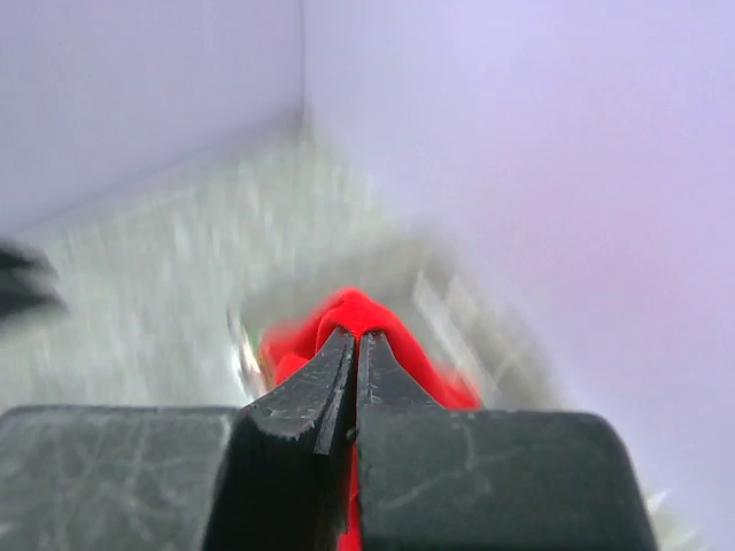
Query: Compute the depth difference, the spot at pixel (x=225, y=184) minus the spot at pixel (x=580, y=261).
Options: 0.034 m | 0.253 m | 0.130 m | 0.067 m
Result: 0.253 m
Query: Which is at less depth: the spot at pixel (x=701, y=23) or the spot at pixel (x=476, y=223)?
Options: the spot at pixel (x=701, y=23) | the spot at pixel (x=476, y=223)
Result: the spot at pixel (x=701, y=23)
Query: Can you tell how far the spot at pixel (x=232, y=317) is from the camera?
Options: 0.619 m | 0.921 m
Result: 0.619 m
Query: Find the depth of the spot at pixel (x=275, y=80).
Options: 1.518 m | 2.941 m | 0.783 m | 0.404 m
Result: 0.783 m
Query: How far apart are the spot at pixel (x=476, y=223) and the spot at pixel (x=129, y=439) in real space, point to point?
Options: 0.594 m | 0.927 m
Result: 0.594 m
